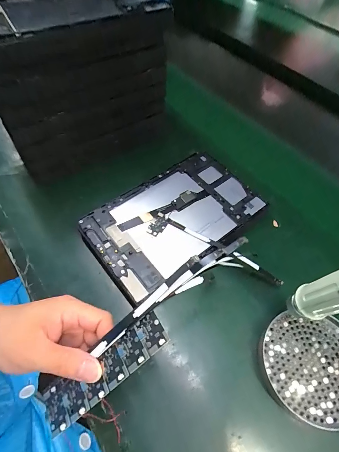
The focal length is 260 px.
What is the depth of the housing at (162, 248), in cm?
36.7
